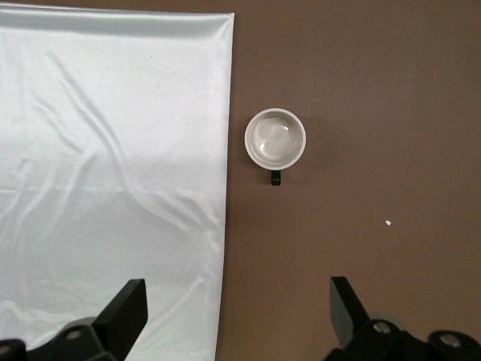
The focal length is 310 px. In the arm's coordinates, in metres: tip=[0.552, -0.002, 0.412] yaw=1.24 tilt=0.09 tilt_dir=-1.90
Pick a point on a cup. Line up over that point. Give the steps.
Cup: pixel (275, 133)
Going straight down, the gripper lands at: (269, 179)
Gap right in the picture ≈ 0.008 m
Gap up in the picture ≈ 0.077 m
Picture right, in the arm's axes = (cos(yaw), sin(yaw)) = (cos(1.24), sin(1.24)) = (0.325, 0.946)
Picture up, in the arm's axes = (-sin(yaw), cos(yaw)) = (-0.946, 0.325)
Move = gap right * picture right + gap up * picture up = 0.008 * (0.325, 0.946) + 0.077 * (-0.946, 0.325) = (-0.070, 0.033) m
New position = tip + move = (0.552, -0.002) + (-0.070, 0.033) = (0.482, 0.031) m
Length of the move = sqrt((-0.070)^2 + 0.033^2) = 0.077 m
Lined up before the move (within 0.02 m)? 0.077 >= 0.02, so no
